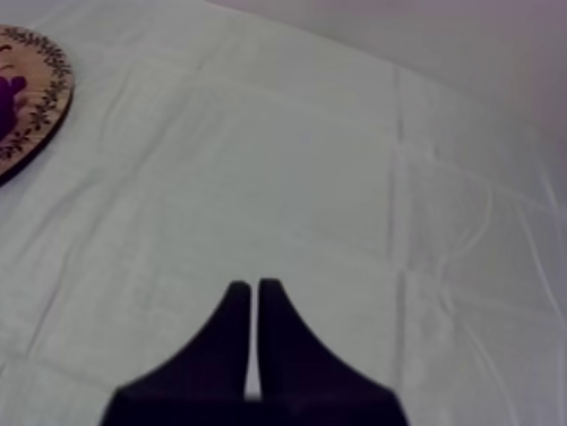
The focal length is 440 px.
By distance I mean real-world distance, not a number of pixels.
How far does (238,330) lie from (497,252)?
0.39m

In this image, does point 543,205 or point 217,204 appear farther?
point 543,205

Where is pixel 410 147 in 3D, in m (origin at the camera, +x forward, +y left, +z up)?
(0.471, -0.140, 0.072)

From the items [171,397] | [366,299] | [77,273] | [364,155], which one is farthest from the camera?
[364,155]

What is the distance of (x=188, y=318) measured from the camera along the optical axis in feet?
0.91

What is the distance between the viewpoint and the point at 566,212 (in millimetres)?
491

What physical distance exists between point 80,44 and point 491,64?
561 millimetres

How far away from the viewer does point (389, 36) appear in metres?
0.57

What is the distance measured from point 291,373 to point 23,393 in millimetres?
230

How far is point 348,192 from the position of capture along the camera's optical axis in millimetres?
397

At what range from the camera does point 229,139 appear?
40.3 cm

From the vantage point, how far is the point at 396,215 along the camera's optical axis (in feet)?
1.29

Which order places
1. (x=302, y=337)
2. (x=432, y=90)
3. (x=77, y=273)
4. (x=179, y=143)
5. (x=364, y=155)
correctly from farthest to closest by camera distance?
(x=432, y=90) → (x=364, y=155) → (x=179, y=143) → (x=77, y=273) → (x=302, y=337)

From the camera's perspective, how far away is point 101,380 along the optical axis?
0.23 metres

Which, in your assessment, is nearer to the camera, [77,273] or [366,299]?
[77,273]

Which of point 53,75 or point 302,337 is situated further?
point 53,75

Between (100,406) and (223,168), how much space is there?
0.22 metres

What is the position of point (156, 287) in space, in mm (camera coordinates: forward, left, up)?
(288, 86, -50)

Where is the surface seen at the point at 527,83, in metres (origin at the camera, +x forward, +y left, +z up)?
(0.580, -0.376, 0.199)

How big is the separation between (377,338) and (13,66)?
1.467ft

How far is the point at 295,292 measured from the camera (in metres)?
0.31

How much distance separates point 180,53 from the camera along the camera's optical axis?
47.6 cm

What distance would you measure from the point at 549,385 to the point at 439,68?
0.46 metres
